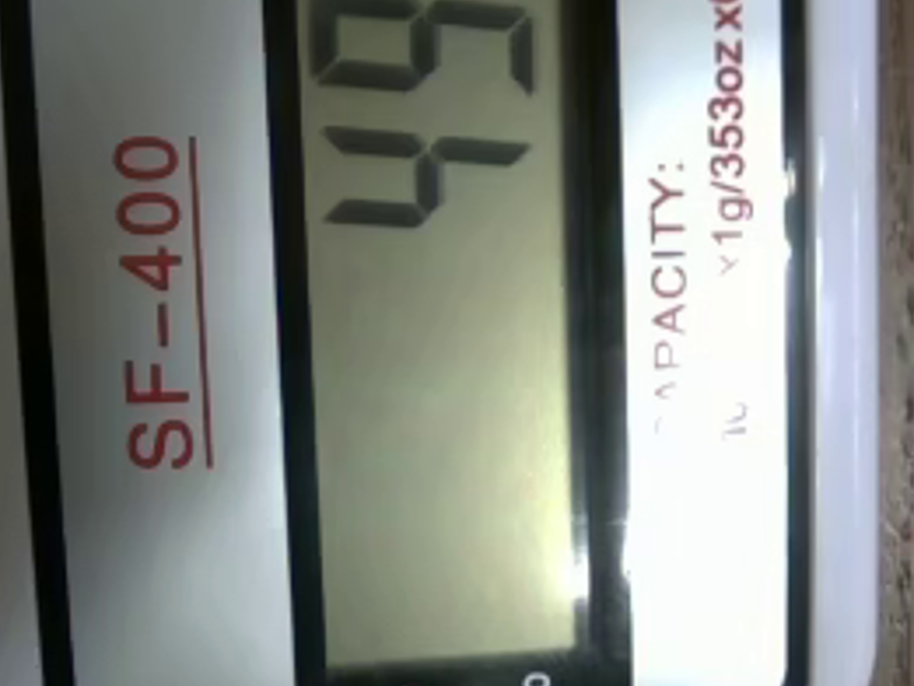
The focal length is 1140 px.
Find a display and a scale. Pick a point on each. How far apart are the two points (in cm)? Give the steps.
Display: at (428, 1), depth ≈ 8.3 cm
Scale: at (148, 446), depth ≈ 8.3 cm
Gap across the image ≈ 3.9 cm
Depth gap = 8.3 − 8.3 = 0.0 cm
Total distance = √(gap across the image² + depth gap²) = √(3.9² + 0.0²) = 3.9 cm
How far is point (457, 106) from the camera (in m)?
0.08
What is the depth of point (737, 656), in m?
0.09
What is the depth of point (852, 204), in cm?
9.0
